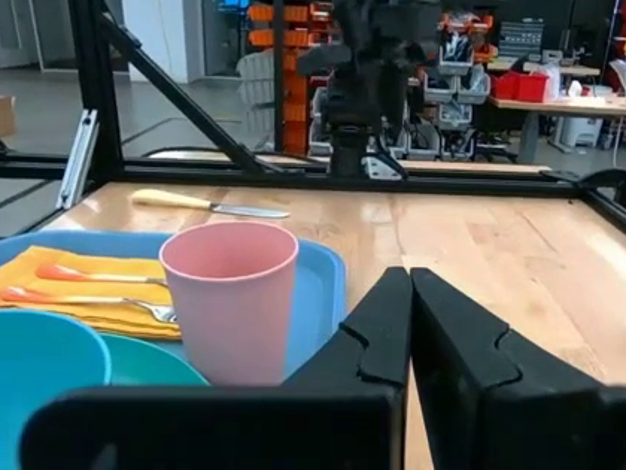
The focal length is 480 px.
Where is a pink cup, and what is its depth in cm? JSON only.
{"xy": [228, 260], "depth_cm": 31.0}
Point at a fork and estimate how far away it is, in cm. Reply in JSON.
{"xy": [14, 293], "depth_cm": 37.9}
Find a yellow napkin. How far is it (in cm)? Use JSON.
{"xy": [125, 320], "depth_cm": 36.5}
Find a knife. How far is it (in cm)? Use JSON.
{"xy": [149, 196], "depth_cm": 61.9}
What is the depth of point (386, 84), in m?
0.54
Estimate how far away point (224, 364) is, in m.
0.27
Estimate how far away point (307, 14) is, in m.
2.32
